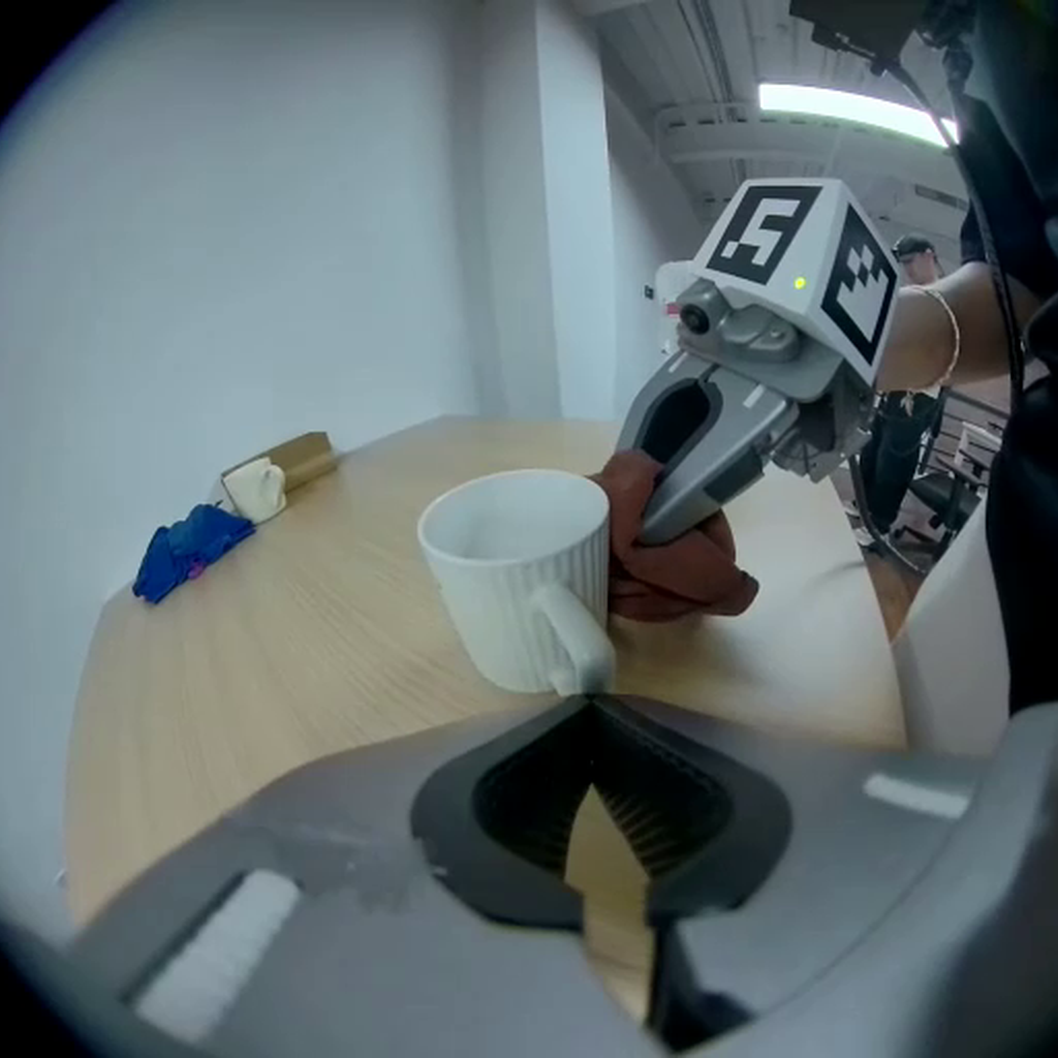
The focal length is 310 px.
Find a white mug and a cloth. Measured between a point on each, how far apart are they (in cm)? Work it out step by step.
White mug: pixel (513, 612), depth: about 12.8 cm
Cloth: pixel (691, 575), depth: about 15.0 cm
Difference in the image plane: about 8.5 cm
Depth difference = 15.0 - 12.8 = 2.2 cm
Straight-line distance = sqrt(difference in the image plane^2 + depth difference^2) = sqrt(8.5^2 + 2.2^2) = 8.8 cm
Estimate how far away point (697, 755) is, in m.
0.059
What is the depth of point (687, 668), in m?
0.166
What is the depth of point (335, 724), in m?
0.143
